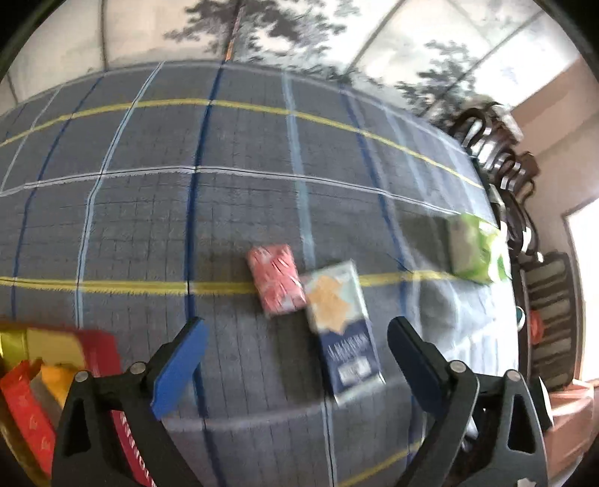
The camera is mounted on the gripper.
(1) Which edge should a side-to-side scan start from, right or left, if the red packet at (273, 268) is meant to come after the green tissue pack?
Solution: Right
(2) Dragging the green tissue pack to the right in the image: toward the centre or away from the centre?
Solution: Away from the centre
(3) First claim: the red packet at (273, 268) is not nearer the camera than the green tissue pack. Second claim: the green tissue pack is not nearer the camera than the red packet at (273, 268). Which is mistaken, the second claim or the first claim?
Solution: The first claim
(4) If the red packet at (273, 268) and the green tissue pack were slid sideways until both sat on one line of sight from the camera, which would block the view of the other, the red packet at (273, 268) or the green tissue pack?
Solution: The red packet
